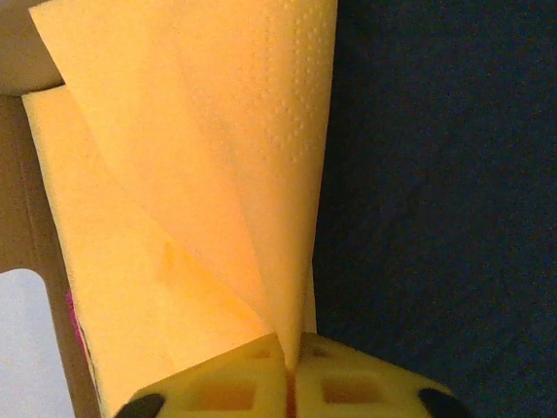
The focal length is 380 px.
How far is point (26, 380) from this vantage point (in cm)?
21.2

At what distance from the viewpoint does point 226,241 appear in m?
0.104

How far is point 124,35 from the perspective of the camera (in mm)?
96

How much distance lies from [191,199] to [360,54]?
58 mm

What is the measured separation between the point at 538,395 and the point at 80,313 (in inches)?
6.05

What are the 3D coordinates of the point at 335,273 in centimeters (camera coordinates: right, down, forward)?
(1.7, 1.9, 11.0)

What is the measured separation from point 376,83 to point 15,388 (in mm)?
253

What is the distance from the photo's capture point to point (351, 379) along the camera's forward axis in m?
0.070

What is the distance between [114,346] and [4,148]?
0.081 metres

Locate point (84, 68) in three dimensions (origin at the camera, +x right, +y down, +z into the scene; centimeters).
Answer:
(-5.2, -3.8, 10.2)

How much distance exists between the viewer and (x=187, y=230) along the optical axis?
0.110 meters

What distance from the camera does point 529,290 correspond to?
92 millimetres

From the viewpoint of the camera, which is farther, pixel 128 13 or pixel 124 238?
pixel 124 238

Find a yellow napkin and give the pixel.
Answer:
[218,163]

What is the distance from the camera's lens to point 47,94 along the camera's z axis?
0.131m

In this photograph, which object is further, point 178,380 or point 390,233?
point 390,233

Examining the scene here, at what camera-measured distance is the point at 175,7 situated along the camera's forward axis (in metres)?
0.088

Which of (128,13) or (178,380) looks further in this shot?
(128,13)
